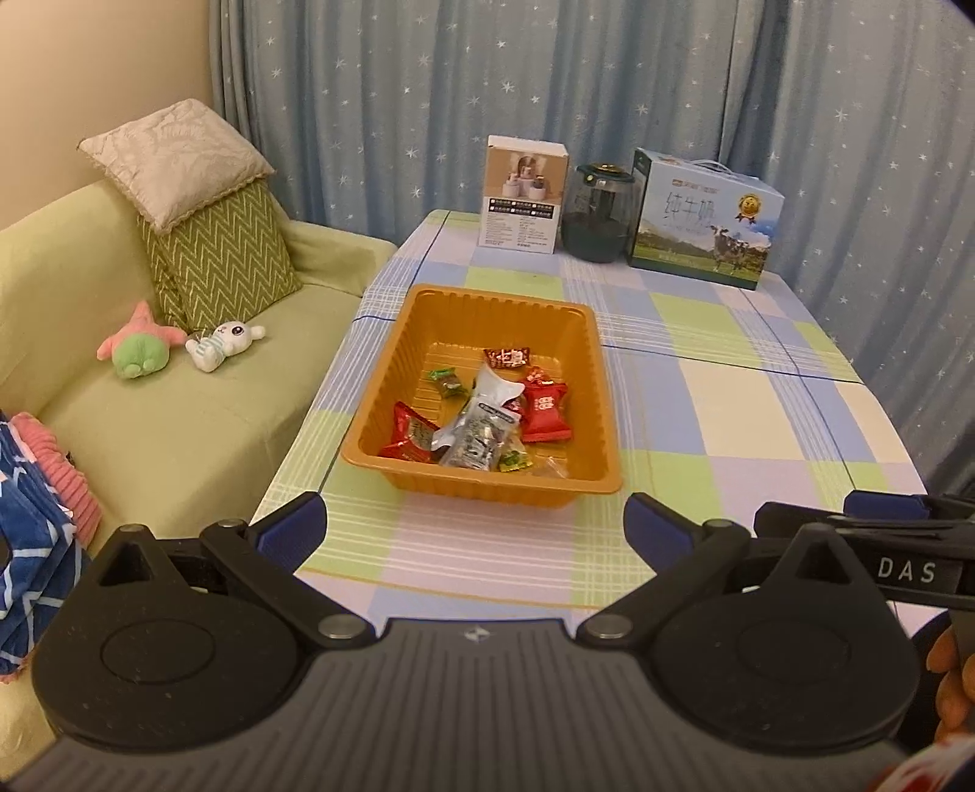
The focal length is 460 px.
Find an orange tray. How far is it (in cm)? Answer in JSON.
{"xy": [442, 328], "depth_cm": 53.9}
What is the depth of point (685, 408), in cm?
49.6
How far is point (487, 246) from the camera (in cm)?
77.6
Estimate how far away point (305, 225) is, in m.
1.258
